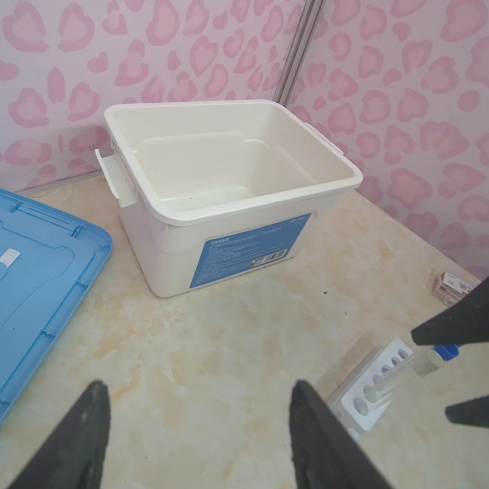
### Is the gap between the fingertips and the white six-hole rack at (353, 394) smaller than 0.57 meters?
Yes.

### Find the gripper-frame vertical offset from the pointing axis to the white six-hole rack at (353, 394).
0.257 meters down.

